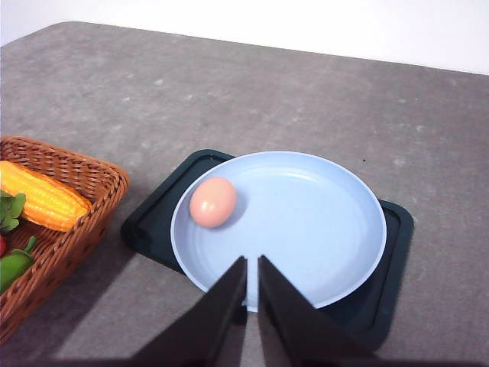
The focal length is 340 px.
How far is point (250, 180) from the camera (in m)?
0.391
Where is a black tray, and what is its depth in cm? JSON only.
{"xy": [364, 313], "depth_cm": 28.3}
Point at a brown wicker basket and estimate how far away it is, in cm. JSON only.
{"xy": [99, 180], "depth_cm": 34.9}
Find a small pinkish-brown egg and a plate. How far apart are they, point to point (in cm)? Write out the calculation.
Small pinkish-brown egg: pixel (212, 202), depth ≈ 33.1 cm
Plate: pixel (304, 213), depth ≈ 35.8 cm
Gap across the image ≈ 9.3 cm
Depth gap = 35.8 - 33.1 = 2.7 cm
Total distance = sqrt(gap across the image^2 + depth gap^2) = sqrt(9.3^2 + 2.7^2) = 9.7 cm
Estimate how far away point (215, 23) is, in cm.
72.4
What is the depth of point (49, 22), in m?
0.913
